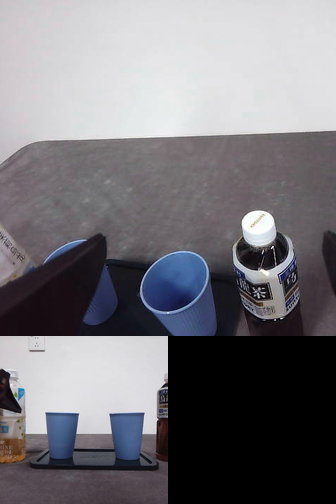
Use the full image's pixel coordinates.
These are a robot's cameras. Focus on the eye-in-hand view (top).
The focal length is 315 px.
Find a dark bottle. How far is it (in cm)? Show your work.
Pixel: (264, 276)
Edges: (236, 276), (298, 271)
Span in the image = sqrt((298 - 236)**2 + (276 - 271)**2) = 62 px
True span ~ 5.9 cm
Depth = focal length * true span / span in the image = 315 * 5.9 / 62 = 30.0 cm
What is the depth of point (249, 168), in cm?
69.0
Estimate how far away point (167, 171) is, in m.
0.736
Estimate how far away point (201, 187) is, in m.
0.668
